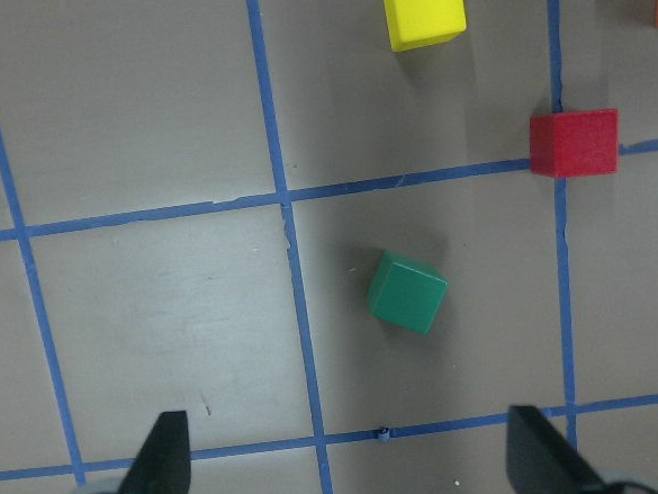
In the gripper's frame, what is the left/right and up/down move toward the red block near (571, 143)? A rough figure will do.
Answer: 19 centimeters right, 10 centimeters up.
Say the depth of the red block near (571, 143). A rough figure will do.
Answer: 40 centimeters.
